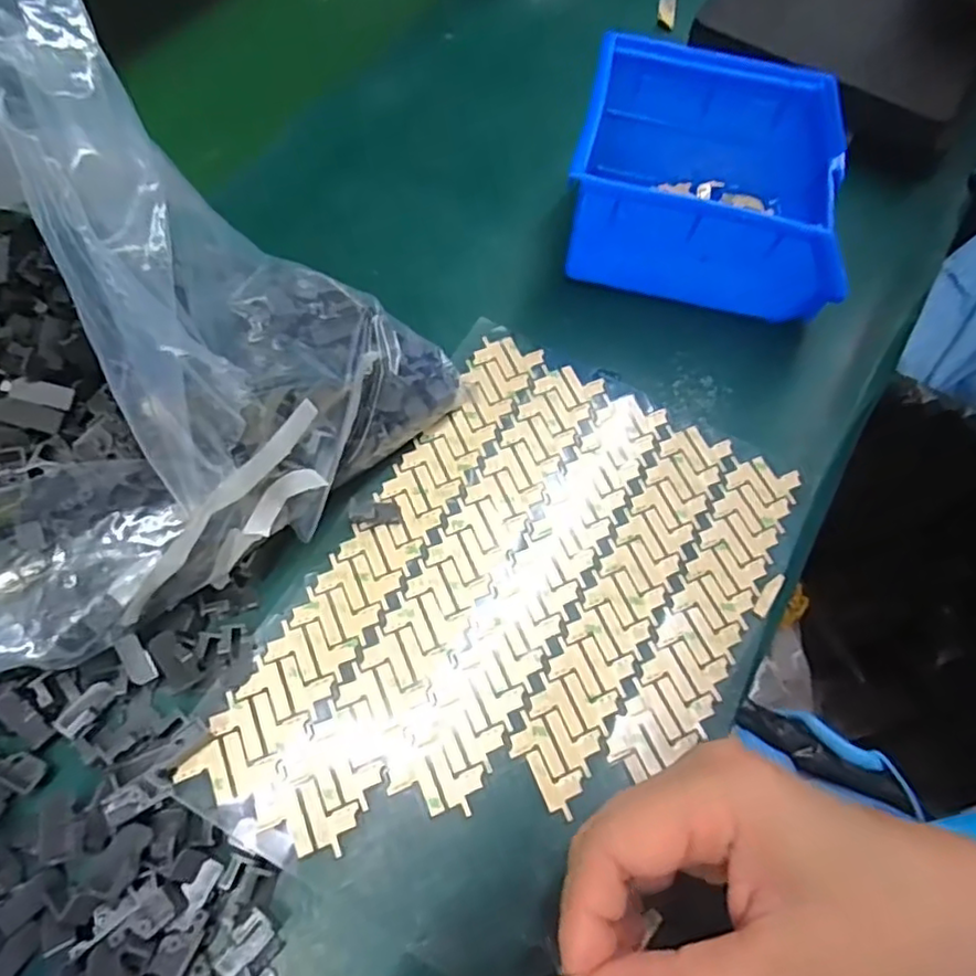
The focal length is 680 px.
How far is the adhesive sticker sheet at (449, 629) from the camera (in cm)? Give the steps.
Edge pixels: (602, 378), (260, 854)
Real size ≈ 24.1 cm
Size in pixels = √((602 - 260)² + (854 - 378)²) = 586 px
Depth = focal length × real size / size in pixels = 680 × 24.1 / 586 = 28.0 cm
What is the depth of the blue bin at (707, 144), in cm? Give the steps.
Edge pixels: (698, 48), (700, 308)
Real size ≈ 13.2 cm
Size in pixels = √((700 - 698)² + (308 - 48)²) = 260 px
Depth = focal length × real size / size in pixels = 680 × 13.2 / 260 = 34.5 cm
